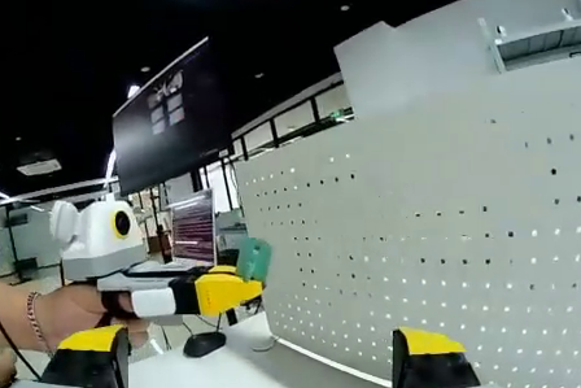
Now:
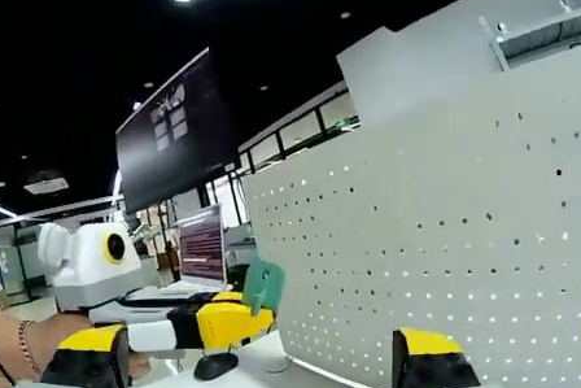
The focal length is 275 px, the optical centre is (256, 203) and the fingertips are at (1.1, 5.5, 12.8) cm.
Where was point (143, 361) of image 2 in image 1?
[142, 329]
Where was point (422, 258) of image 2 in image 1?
[406, 246]
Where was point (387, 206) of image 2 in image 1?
[379, 196]
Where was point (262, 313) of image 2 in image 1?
[252, 283]
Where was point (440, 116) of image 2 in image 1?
[435, 111]
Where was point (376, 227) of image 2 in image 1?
[367, 215]
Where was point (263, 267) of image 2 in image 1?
[253, 244]
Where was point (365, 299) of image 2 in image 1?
[346, 282]
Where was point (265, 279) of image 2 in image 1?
[255, 254]
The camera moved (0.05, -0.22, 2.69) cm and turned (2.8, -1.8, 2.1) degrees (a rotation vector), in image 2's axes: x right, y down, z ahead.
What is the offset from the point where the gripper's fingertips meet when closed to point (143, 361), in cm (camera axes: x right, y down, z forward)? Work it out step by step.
Match in image 1: (142, 329)
Lens distortion: too large to triangulate
Estimated depth ≈ 18.3 cm
Right of the camera ≈ -9.2 cm
Down from the camera ≈ 12.8 cm
From the fingertips = (right, down, depth) − fingertips = (-9.2, 12.8, 18.3) − (1.1, 5.5, 12.8) = (-10.3, 7.3, 5.5) cm
Between the fingers? no
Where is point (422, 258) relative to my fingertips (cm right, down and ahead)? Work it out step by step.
Match in image 1: (406, 246)
Lens distortion: too large to triangulate
Estimated depth ≈ 24.4 cm
Right of the camera ≈ 17.2 cm
Down from the camera ≈ 5.7 cm
From the fingertips = (right, down, depth) − fingertips = (17.2, 5.7, 24.4) − (1.1, 5.5, 12.8) = (16.1, 0.2, 11.6) cm
Between the fingers? no
